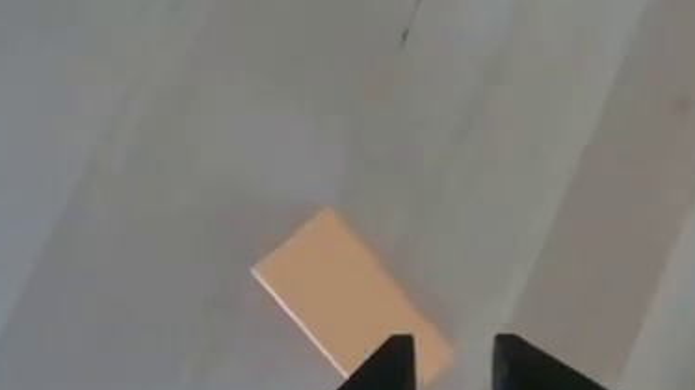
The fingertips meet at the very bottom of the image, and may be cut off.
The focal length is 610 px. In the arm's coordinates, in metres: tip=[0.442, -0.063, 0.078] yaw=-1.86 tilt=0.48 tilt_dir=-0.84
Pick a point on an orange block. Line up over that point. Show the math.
Orange block: pixel (352, 296)
Going straight down, the gripper lands at: (351, 340)
Offset right in the image: about -0.002 m
Offset up in the image: about 0.015 m
Image right, in the arm's axes = (cos(yaw), sin(yaw)) = (cos(-1.86), sin(-1.86)) = (-0.285, -0.958)
Image up, in the arm's axes = (-sin(yaw), cos(yaw)) = (0.958, -0.285)
Move = offset right * image right + offset up * image up = -0.002 * (-0.285, -0.958) + 0.015 * (0.958, -0.285) = (0.015, -0.002) m
Target = tip + move = (0.442, -0.063) + (0.015, -0.002) = (0.457, -0.065) m
Length of the move = sqrt(0.015^2 + (-0.002)^2) = 0.015 m
Already lined up (within 0.02 m)? 0.015 < 0.02, so yes
